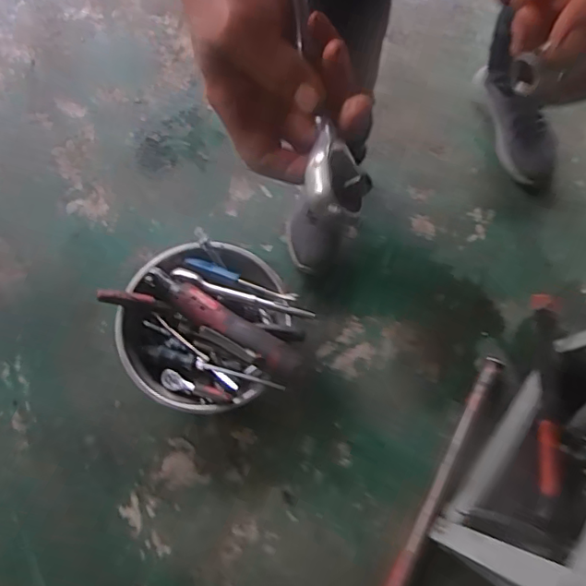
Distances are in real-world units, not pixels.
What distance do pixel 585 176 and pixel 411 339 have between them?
0.485 m

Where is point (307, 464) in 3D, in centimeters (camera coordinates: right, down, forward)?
(2.3, 27.5, 85.8)

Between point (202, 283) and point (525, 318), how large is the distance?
54.8cm

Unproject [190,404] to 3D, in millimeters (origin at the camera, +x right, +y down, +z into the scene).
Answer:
(-156, 169, 813)

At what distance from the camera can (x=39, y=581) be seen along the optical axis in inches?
30.19

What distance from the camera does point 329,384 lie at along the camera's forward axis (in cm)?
90.8

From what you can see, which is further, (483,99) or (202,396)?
(483,99)

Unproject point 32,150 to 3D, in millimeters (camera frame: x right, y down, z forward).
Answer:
(-497, -271, 1024)

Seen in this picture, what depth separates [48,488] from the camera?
0.819 m

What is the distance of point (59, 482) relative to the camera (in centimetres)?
82.4

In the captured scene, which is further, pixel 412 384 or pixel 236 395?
pixel 412 384

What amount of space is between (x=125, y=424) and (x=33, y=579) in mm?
245

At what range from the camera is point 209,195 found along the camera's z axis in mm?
1012

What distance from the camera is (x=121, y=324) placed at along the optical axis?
2.789ft

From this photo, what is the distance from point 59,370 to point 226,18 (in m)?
0.747

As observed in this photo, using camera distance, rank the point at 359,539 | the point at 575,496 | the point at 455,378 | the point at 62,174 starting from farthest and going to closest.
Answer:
the point at 62,174
the point at 455,378
the point at 359,539
the point at 575,496

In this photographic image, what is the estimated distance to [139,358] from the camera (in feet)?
2.757

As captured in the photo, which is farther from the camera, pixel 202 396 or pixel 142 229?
pixel 142 229

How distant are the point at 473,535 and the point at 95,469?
0.563 m

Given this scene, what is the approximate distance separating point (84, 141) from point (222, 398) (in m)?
0.583

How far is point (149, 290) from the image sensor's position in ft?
2.788

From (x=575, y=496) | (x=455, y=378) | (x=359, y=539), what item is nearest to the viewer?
(x=575, y=496)

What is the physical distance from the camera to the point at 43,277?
3.029 ft
